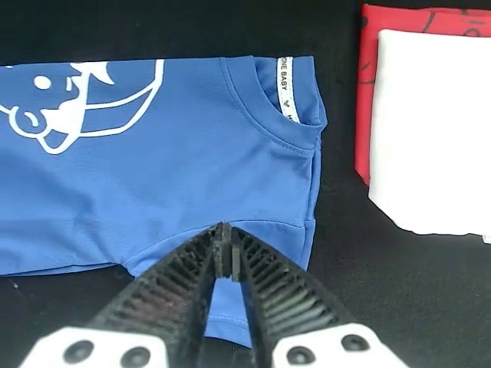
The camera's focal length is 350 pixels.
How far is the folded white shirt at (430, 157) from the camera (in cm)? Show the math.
True size ~ 14.5 cm
Opposite edges: (429, 233), (434, 34)
Apparent size = sqrt((434 - 429)**2 + (233 - 34)**2) = 199 px
Distance from the camera = focal length * true size / apparent size = 350 * 14.5 / 199 = 25.5 cm
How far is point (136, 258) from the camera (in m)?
0.255
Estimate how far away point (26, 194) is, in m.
0.263
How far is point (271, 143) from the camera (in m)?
0.264
